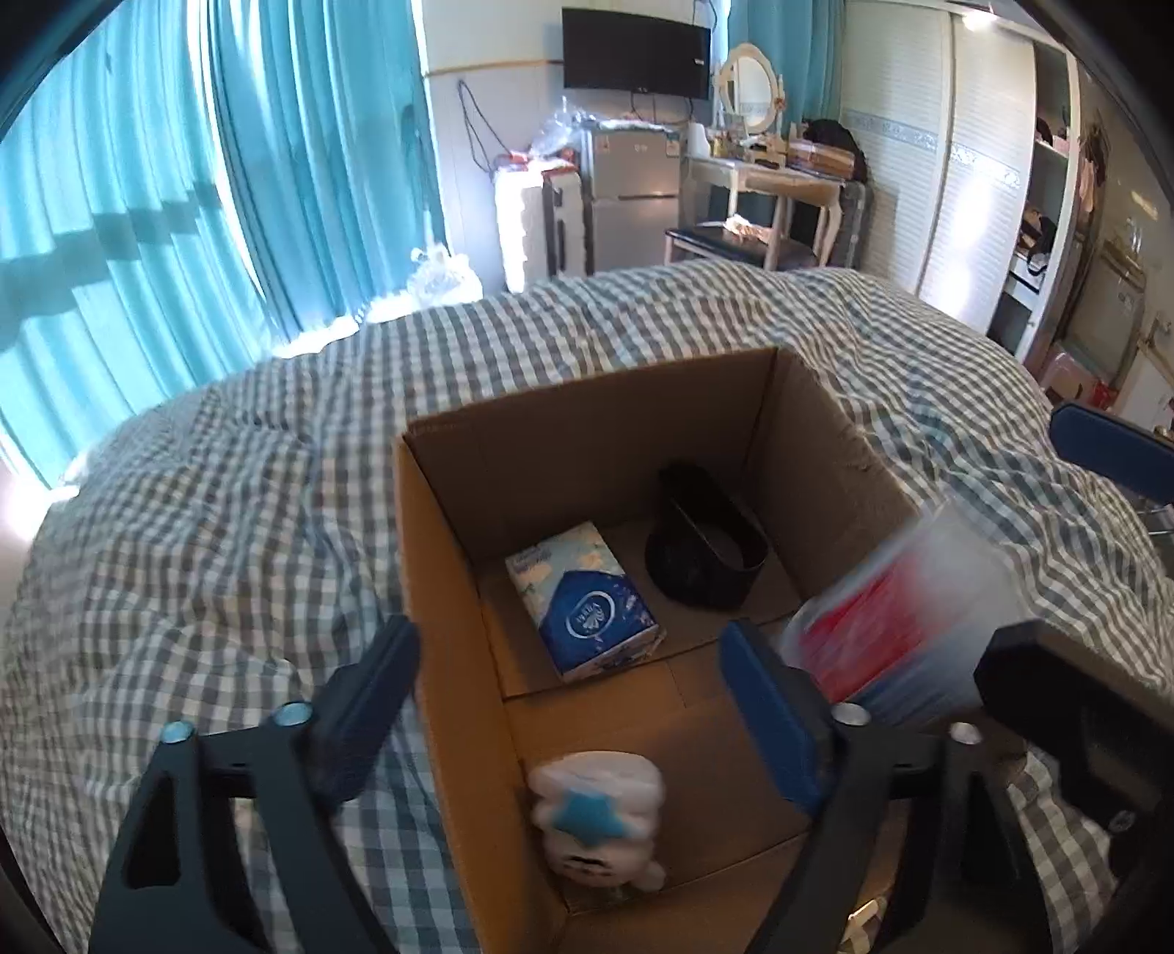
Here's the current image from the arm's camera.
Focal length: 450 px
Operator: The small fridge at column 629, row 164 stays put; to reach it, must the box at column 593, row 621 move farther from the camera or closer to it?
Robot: farther
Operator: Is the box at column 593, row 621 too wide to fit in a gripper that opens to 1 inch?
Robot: yes
